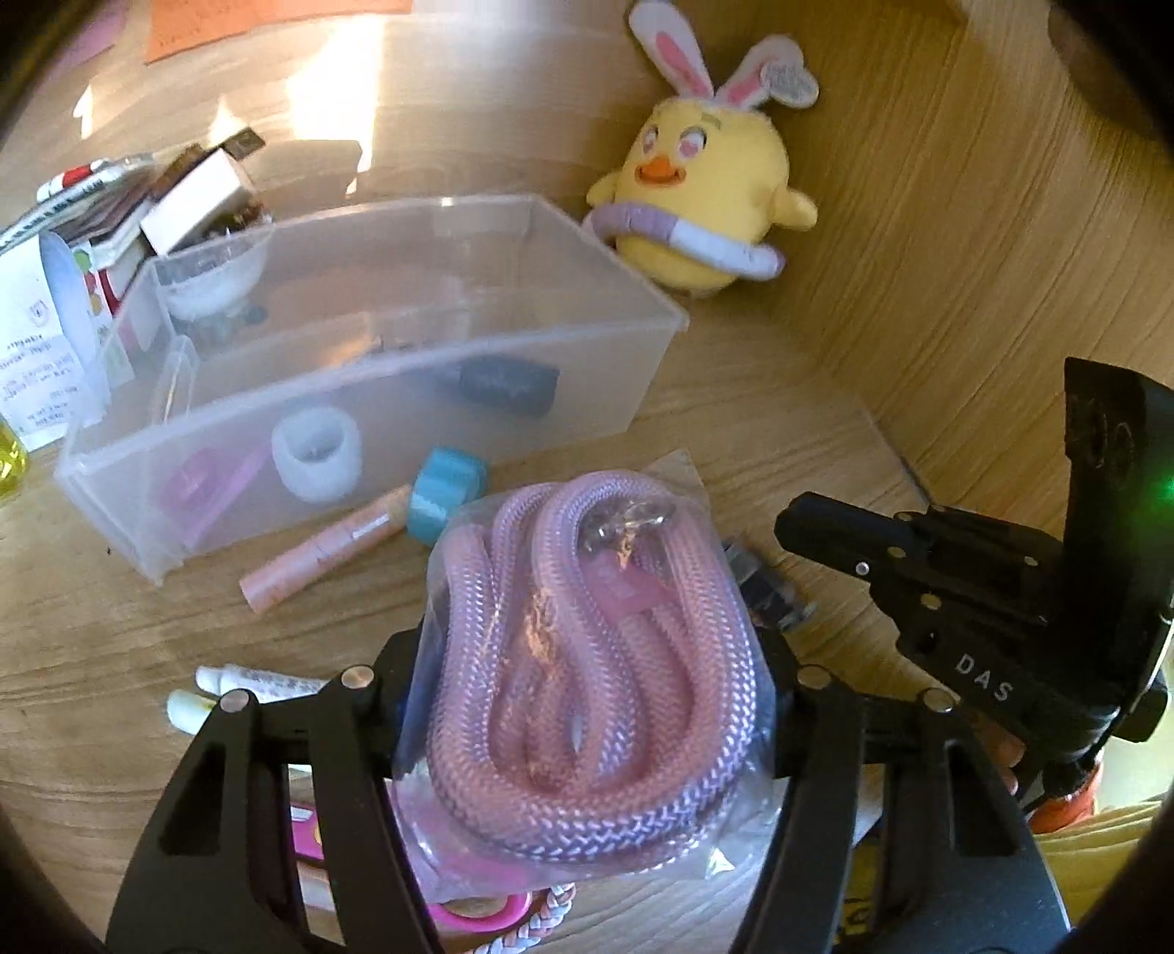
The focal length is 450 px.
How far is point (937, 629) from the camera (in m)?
0.093
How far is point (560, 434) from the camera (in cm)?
21.0
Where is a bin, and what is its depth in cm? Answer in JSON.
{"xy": [412, 309], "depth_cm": 26.5}
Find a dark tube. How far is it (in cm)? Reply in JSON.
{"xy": [507, 382], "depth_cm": 16.2}
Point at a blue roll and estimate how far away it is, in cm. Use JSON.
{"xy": [444, 495], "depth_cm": 15.2}
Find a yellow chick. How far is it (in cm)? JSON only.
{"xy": [704, 197], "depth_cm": 27.2}
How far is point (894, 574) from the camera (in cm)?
11.4
